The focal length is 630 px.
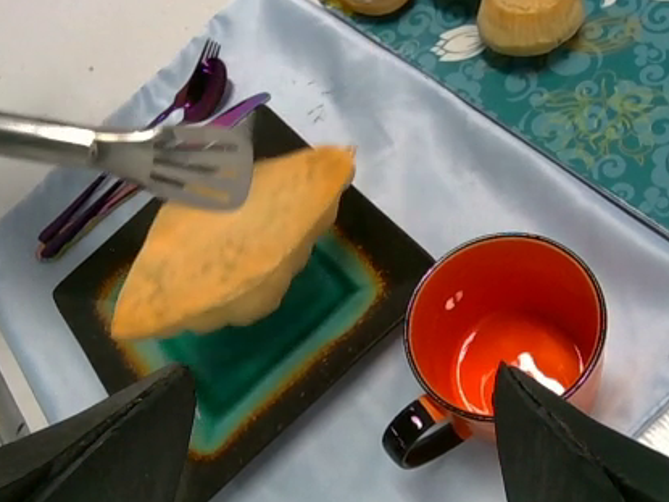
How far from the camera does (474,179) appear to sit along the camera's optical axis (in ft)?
1.315

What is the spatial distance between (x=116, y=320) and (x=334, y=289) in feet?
0.428

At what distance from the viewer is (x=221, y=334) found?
41.7 centimetres

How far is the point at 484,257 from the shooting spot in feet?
0.983

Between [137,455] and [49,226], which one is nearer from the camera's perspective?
[137,455]

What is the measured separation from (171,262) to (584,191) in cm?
23.7

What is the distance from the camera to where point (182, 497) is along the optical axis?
1.178 ft

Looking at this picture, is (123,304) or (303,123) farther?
(303,123)

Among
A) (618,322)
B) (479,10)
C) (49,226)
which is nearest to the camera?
(618,322)

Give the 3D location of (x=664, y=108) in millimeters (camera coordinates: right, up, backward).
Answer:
(200, 86, -379)

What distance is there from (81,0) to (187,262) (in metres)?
0.455

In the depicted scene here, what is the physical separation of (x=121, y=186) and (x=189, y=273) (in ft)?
0.713

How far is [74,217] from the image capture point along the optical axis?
0.526m

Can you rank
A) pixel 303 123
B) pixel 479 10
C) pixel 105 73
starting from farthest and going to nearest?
pixel 105 73, pixel 303 123, pixel 479 10

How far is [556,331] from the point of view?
0.334 metres

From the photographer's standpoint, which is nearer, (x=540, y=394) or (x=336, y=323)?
(x=540, y=394)

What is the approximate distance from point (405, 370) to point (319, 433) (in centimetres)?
6.3

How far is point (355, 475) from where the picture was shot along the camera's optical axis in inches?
13.64

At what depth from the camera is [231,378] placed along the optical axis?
0.399m

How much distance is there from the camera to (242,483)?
0.369 metres

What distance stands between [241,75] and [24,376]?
0.286m

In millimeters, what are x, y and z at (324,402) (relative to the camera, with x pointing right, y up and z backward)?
(-6, -91, -373)

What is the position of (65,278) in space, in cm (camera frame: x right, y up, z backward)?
(-19.3, -2.0, -46.2)
